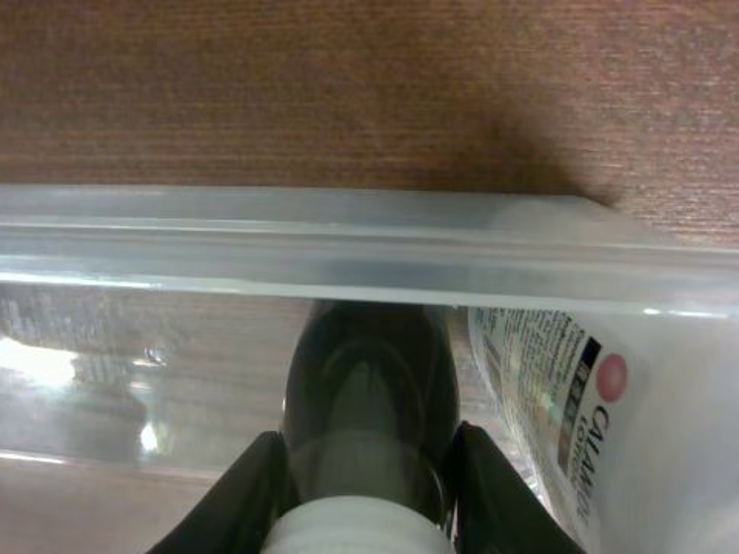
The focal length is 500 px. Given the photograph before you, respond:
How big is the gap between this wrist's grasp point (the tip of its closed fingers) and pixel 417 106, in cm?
9.7

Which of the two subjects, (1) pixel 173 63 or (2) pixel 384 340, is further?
(1) pixel 173 63

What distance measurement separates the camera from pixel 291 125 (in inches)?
5.84

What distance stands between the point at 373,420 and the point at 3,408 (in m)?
0.194

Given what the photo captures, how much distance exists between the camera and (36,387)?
193mm

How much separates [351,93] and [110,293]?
0.363 ft

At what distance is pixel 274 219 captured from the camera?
15.2 cm

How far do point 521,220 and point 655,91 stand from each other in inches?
1.90

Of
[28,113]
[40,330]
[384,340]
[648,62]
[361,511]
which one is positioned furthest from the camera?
[40,330]

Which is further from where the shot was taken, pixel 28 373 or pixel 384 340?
pixel 28 373

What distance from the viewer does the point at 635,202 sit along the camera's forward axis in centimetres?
14.5

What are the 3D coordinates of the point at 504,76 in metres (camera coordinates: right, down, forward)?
(0.037, -0.055, 0.138)

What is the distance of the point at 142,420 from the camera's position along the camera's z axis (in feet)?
0.631

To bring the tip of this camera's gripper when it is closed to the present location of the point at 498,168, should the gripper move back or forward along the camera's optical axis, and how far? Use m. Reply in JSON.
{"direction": "forward", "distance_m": 0.051}

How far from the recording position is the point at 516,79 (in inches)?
5.42

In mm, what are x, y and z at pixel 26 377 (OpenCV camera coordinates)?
(-137, 40, 192)

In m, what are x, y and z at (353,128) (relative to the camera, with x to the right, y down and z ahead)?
(-0.005, -0.044, 0.147)

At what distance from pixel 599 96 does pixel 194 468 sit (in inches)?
7.58

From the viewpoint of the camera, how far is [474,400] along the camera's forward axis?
0.556 feet

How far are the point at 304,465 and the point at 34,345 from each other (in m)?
0.159

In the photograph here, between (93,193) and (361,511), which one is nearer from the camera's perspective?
(361,511)

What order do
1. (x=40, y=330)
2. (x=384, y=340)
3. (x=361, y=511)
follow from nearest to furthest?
(x=361, y=511)
(x=384, y=340)
(x=40, y=330)

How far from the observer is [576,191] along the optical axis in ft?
0.478

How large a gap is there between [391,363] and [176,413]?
0.432 ft

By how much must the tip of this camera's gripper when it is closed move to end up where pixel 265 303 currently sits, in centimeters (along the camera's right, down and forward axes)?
(-3.1, -2.5, 7.4)

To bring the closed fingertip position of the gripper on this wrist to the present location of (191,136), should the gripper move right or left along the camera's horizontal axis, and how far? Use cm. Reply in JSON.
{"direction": "left", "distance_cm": 5.1}

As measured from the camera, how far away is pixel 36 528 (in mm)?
221
